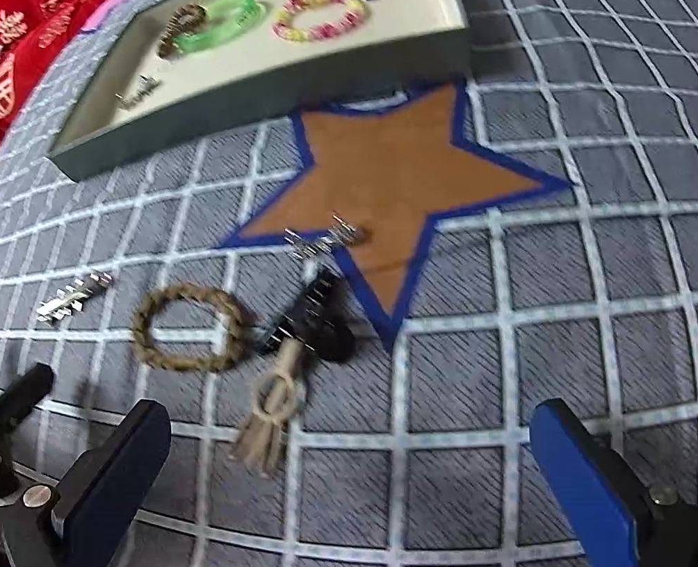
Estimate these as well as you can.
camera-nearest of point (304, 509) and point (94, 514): point (94, 514)
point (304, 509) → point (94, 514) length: 9.0 centimetres
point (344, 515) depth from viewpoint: 13.7 centimetres
